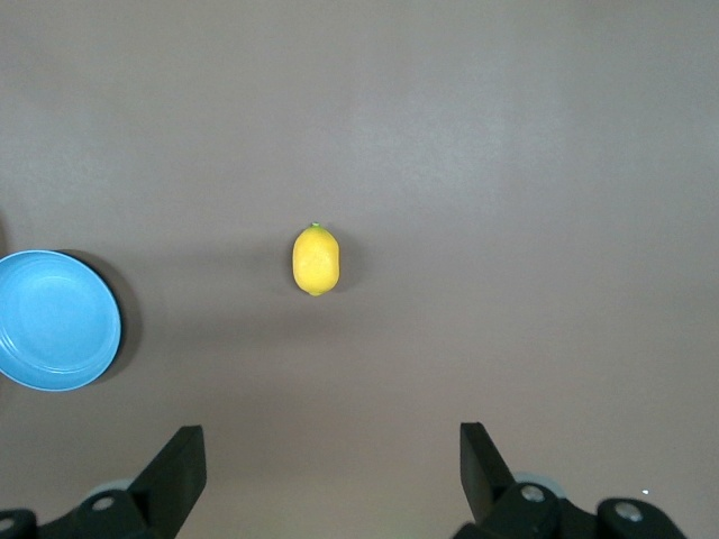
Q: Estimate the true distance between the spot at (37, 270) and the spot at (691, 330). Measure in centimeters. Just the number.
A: 91.5
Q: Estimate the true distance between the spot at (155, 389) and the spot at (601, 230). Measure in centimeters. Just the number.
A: 66.7
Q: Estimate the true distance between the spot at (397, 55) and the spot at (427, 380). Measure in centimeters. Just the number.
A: 43.9
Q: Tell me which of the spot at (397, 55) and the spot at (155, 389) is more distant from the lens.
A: spot at (155, 389)
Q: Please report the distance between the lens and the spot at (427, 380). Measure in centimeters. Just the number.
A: 62.6
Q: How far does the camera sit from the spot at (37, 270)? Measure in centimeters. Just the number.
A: 58.9
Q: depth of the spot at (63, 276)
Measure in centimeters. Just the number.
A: 59.1
